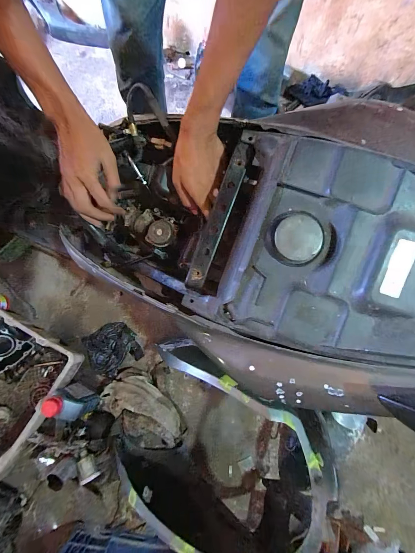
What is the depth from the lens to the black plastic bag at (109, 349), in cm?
88.7
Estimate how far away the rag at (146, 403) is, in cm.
82.4
